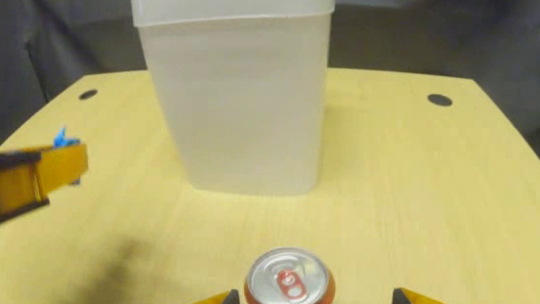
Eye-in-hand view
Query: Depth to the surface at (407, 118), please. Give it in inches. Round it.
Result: Around 20 in.
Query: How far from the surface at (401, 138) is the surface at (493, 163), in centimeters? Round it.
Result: Best guess: 15 cm.
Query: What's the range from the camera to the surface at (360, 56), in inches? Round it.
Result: I'd say 27 in.
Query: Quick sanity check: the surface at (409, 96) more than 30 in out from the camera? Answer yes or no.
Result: no
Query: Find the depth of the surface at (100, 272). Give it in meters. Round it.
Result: About 0.30 m.
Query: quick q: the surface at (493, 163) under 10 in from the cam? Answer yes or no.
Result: no
